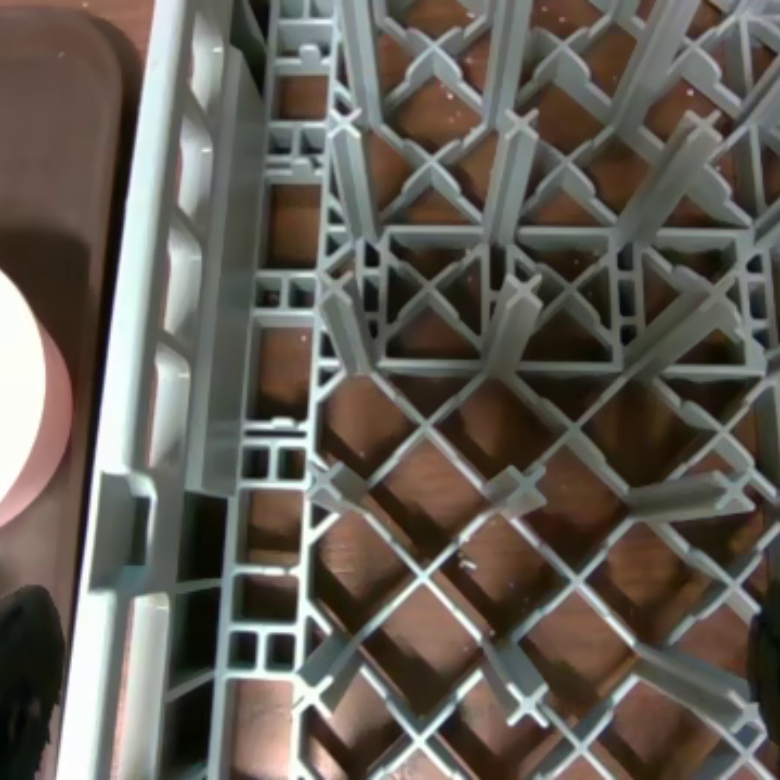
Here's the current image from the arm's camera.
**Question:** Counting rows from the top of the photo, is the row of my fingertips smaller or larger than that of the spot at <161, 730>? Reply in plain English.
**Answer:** The row number is smaller for the fingertips.

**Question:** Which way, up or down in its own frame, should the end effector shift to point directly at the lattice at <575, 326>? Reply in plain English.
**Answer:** In the tool frame, the vertical direction toward the lattice at <575, 326> is down.

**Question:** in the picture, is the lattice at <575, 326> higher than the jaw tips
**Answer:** Yes.

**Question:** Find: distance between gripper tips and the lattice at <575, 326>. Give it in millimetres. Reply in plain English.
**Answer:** From the end effector fingertips to the lattice at <575, 326> it is 207 millimeters.

